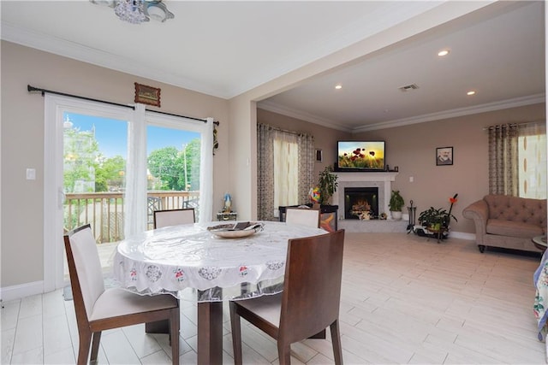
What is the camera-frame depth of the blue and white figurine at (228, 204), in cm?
403.5
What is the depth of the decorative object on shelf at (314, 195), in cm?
493.4
